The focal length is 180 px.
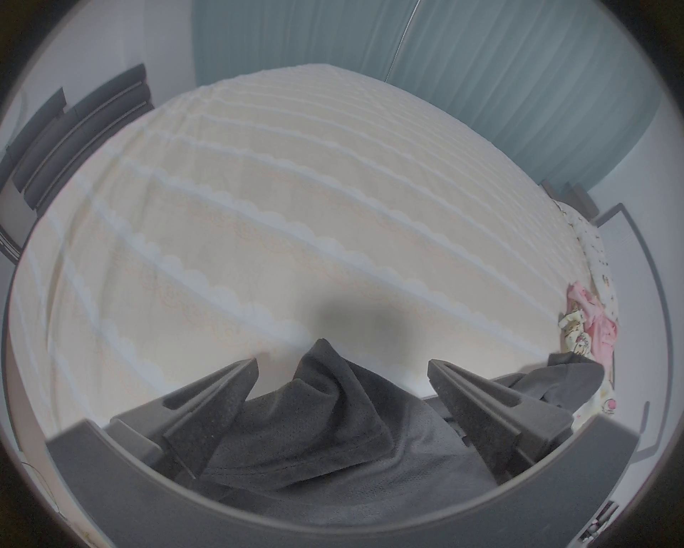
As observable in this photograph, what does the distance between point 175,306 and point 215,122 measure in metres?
0.29

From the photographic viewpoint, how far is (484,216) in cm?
24.9

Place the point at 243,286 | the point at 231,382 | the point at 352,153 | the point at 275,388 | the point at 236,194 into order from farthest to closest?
the point at 352,153 > the point at 236,194 > the point at 243,286 > the point at 275,388 > the point at 231,382

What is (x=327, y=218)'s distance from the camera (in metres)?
0.17

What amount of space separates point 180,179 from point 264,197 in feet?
0.36

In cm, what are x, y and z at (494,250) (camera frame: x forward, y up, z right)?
(21.7, 3.3, 22.1)

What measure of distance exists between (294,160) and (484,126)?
1.38 meters

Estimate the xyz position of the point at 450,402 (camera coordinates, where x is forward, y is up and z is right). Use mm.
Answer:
(66, -59, 50)

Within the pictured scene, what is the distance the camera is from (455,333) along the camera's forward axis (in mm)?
146

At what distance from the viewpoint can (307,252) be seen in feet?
0.48

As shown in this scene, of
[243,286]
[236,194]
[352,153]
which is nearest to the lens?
[243,286]

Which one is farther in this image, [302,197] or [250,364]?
[302,197]

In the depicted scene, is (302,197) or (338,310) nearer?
(338,310)

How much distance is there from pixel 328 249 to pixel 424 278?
0.09m

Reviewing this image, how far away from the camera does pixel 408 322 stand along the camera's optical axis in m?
0.14

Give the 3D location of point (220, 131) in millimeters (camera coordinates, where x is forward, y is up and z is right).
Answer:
(195, 204, -173)

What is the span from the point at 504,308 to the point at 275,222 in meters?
0.27

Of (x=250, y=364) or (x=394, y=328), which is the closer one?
(x=250, y=364)

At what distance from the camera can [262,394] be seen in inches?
3.75

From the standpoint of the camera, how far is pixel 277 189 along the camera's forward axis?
0.17m

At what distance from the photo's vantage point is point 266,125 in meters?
0.22

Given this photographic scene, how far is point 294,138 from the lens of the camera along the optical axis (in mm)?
214

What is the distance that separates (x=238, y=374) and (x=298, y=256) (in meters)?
0.09
